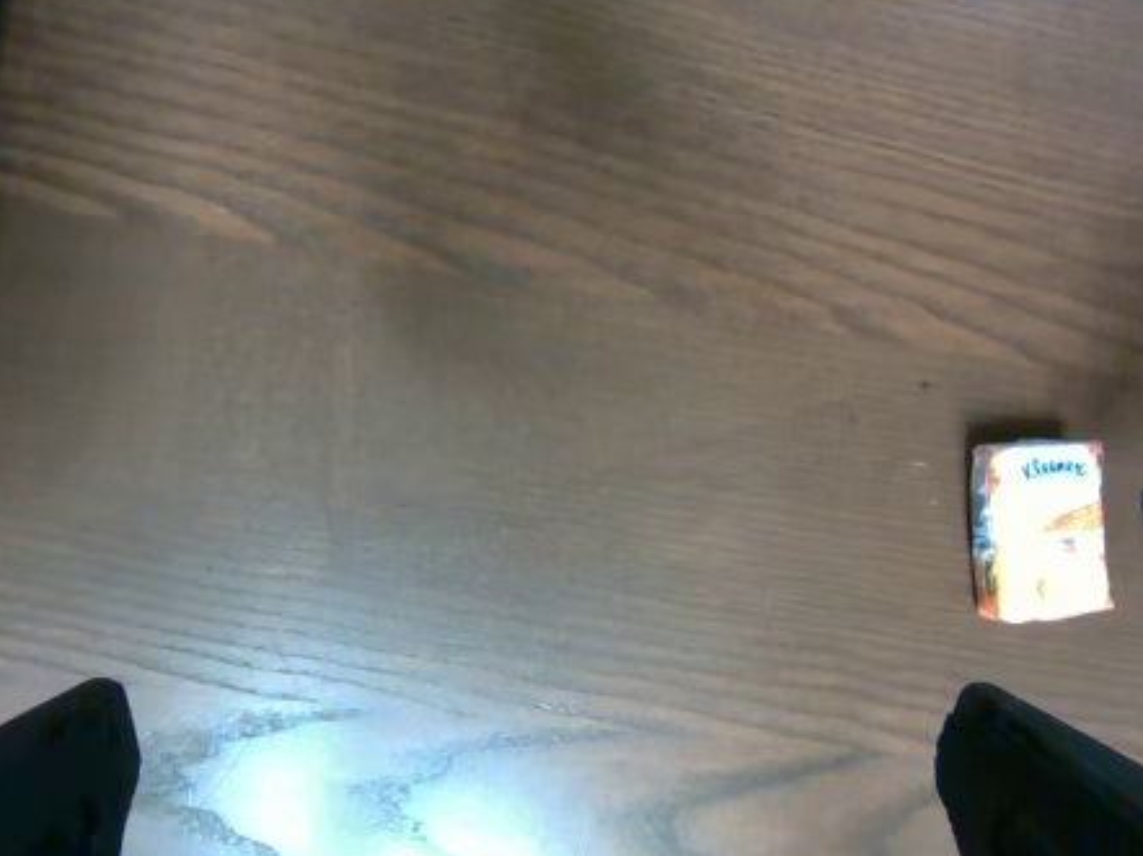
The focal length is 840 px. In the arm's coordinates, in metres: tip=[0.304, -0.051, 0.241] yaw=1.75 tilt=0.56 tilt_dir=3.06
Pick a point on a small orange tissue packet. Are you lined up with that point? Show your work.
Small orange tissue packet: at (1038, 479)
Going straight down, the gripper lands at: (435, 566)
Gap right in the picture ~ 0.248 m
Gap up in the picture ~ 0.037 m
Picture right, in the arm's axes = (cos(yaw), sin(yaw)) = (cos(1.75), sin(1.75)) = (-0.178, 0.984)
Picture up, in the arm's axes = (-sin(yaw), cos(yaw)) = (-0.984, -0.178)
Move = gap right * picture right + gap up * picture up = 0.248 * (-0.178, 0.984) + 0.037 * (-0.984, -0.178) = (-0.081, 0.237) m
Goal = tip + move = (0.304, -0.051) + (-0.081, 0.237) = (0.223, 0.186) m
Length of the move = sqrt((-0.081)**2 + 0.237**2) = 0.250 m
Lined up (within 0.02 m)? 0.250 >= 0.02, so no
